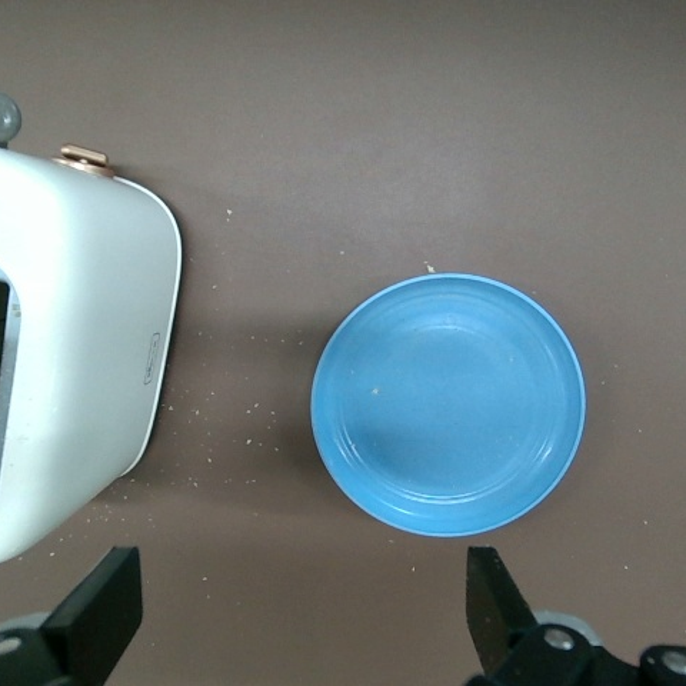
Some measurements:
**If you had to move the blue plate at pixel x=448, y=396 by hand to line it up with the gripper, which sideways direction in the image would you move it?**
left

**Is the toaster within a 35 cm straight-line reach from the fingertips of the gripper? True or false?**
true

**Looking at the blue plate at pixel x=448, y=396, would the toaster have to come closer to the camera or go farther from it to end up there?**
farther

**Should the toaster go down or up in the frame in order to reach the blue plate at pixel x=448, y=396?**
down

